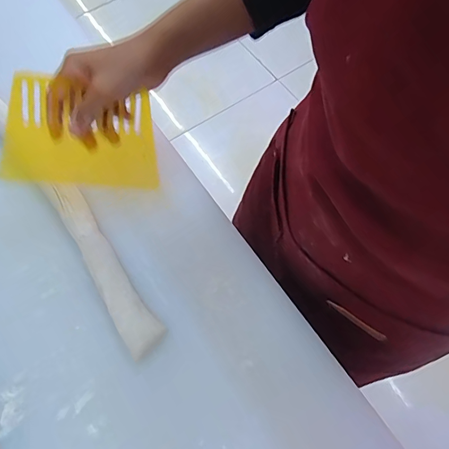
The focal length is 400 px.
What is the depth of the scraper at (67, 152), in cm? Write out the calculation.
Edges: (4, 134), (153, 133)
Real size ≈ 14.8 cm
Size in the image = √((153 − 4)² + (134 − 133)²) = 149 px
Depth = focal length × real size ÷ size in the image = 400 × 14.8 ÷ 149 = 39.7 cm
